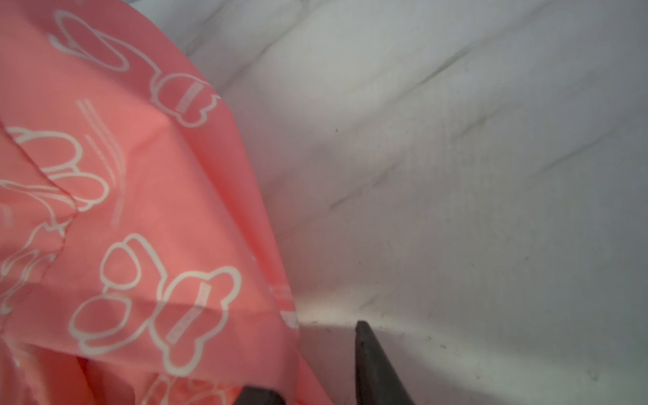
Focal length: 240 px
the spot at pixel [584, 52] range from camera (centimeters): 11.8
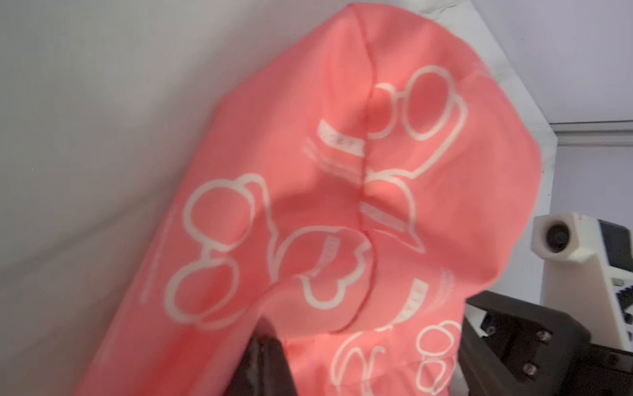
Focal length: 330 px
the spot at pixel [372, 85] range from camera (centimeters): 13.4
